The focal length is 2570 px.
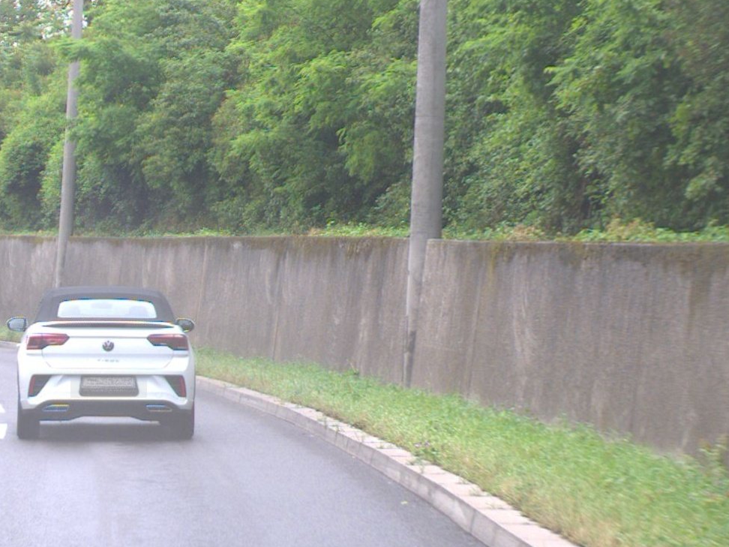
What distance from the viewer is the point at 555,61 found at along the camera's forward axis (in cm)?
2863

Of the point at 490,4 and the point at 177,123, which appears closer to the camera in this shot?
the point at 490,4

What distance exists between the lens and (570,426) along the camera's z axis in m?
20.3

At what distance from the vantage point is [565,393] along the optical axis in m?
22.2

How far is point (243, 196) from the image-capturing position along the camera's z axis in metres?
55.2

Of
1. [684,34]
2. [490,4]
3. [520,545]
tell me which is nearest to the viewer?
[520,545]

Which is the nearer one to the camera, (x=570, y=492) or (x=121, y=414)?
(x=570, y=492)

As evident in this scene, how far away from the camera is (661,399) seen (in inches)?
725

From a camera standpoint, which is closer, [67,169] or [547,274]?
[547,274]

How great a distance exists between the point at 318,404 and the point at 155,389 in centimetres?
557

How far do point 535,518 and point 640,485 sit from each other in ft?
2.50

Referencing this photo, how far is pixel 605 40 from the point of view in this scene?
2773 centimetres

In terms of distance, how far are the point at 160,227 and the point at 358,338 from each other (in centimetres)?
2776

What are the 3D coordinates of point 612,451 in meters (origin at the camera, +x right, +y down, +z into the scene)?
(1.70, 1.21, 17.70)

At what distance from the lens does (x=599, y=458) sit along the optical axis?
1706cm

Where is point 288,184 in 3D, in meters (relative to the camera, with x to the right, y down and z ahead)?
(-1.49, -1.72, 50.34)

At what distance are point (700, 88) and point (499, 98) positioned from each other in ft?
32.6

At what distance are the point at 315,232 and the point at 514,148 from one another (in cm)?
1054

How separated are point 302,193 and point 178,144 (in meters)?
7.30

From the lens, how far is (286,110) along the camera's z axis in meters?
46.9

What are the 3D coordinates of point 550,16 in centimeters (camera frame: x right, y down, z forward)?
(199, -274, 2770)

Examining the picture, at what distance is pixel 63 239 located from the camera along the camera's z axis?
67.1 metres

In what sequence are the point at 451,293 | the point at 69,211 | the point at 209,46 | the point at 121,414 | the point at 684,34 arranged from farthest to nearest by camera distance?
the point at 69,211
the point at 209,46
the point at 451,293
the point at 121,414
the point at 684,34
